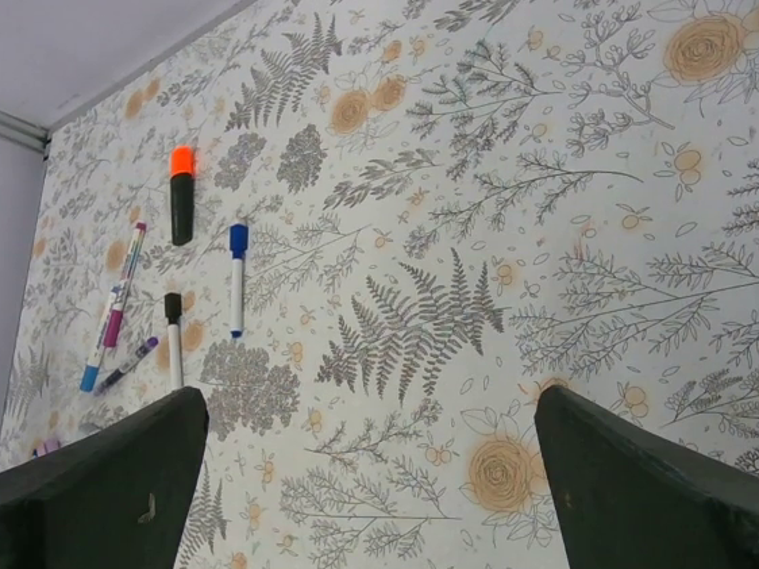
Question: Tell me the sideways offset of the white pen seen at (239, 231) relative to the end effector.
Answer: 12.3 centimetres left.

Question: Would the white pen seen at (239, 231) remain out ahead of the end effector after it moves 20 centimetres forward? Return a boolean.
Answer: True

